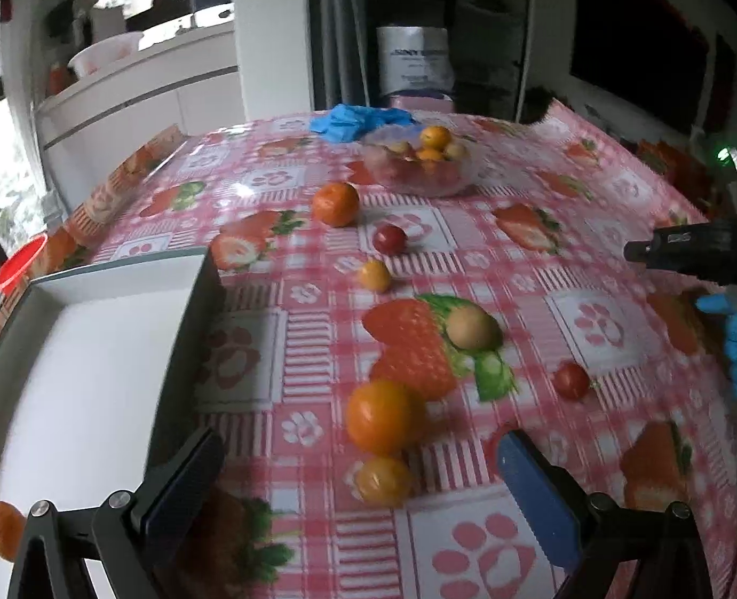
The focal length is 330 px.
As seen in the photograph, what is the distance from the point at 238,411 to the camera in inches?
6.21

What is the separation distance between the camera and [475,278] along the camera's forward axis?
232mm

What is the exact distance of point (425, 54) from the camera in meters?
1.058

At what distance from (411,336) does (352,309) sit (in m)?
0.042

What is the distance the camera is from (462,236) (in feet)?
0.889

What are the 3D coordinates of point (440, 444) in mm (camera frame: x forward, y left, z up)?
(147, -36, -70)

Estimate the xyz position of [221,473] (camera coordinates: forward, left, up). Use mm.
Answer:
(133, 72, -83)

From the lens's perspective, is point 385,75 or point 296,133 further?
point 385,75

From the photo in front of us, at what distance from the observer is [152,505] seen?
0.056 metres

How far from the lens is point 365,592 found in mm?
97

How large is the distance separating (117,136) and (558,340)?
176.3cm

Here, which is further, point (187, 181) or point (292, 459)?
point (187, 181)

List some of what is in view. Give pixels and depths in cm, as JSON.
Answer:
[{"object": "white tray", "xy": [89, 355], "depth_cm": 17.5}, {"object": "large orange", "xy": [382, 416], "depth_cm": 12.6}, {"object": "small yellow fruit", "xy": [382, 481], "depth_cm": 11.9}]

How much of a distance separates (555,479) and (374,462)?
0.255 ft

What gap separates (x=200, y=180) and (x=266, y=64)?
0.979m

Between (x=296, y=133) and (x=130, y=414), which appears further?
(x=296, y=133)

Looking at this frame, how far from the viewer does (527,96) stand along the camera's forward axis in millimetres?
1626

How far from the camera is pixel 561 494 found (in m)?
0.061
